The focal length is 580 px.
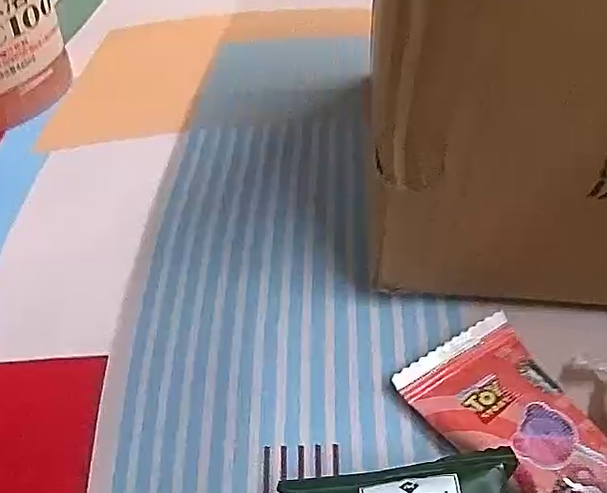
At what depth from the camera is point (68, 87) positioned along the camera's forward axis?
292 mm

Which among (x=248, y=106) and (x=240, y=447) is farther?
(x=248, y=106)

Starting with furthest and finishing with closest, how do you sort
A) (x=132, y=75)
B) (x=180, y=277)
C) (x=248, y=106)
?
(x=132, y=75) > (x=248, y=106) > (x=180, y=277)

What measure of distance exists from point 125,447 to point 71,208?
0.109 metres

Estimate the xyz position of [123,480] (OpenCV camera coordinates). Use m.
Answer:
(-0.050, 0.058, 0.141)

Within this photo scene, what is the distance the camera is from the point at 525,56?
0.108 metres

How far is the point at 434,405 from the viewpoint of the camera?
14.2cm

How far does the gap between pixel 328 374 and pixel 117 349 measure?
66 mm

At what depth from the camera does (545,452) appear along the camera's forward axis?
0.415 ft

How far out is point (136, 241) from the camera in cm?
20.1

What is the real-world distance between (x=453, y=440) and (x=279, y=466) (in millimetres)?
46

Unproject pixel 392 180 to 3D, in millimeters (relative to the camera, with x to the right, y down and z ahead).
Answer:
(21, -16, 138)

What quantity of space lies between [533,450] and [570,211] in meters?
0.062

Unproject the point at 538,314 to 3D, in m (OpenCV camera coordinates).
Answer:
(0.072, 0.019, 0.167)

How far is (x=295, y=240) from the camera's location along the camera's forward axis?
0.638 feet

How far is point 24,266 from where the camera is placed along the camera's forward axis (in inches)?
7.86

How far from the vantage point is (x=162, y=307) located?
0.180m

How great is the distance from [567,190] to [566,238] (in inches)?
0.71

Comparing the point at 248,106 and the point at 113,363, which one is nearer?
the point at 113,363

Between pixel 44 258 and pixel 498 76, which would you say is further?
pixel 44 258

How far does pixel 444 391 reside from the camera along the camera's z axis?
14.4 cm

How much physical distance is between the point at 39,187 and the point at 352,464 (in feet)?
0.586

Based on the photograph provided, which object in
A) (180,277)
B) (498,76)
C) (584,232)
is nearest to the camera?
(498,76)
